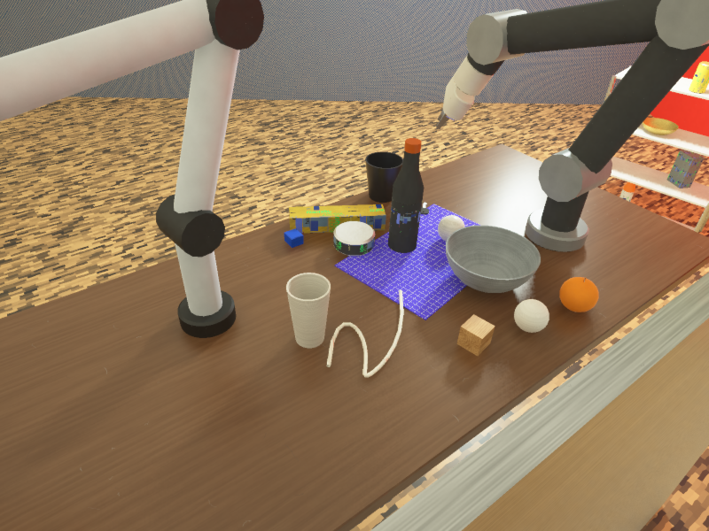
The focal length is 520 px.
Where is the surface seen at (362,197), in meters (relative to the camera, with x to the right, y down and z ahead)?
(0.018, -0.163, 1.238)

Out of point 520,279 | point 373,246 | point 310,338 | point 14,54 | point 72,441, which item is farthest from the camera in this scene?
point 373,246

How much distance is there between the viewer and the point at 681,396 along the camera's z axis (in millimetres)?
409

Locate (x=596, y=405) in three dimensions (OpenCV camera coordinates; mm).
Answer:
(112, 65, 240)

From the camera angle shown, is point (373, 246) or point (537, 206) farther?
point (537, 206)

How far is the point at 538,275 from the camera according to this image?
1018mm

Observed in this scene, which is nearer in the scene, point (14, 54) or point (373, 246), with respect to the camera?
point (14, 54)

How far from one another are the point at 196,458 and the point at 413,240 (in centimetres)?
58.0

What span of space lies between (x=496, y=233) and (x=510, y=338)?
0.794 ft

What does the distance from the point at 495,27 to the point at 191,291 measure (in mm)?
779

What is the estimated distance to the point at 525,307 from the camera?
86.5cm

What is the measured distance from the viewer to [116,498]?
63.4cm

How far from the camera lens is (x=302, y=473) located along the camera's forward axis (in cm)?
66.8

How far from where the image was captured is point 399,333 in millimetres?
866

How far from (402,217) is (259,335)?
1.184ft

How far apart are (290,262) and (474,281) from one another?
36.0 cm

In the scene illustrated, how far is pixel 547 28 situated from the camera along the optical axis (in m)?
0.956

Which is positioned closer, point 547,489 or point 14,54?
point 547,489

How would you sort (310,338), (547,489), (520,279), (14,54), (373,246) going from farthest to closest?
(373,246) → (520,279) → (310,338) → (14,54) → (547,489)

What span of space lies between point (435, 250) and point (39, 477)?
0.766 m

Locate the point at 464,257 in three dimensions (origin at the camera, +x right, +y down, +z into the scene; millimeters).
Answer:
(219, -15, 1026)

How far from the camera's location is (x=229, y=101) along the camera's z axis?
692 millimetres

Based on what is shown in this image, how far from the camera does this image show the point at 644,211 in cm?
123.2
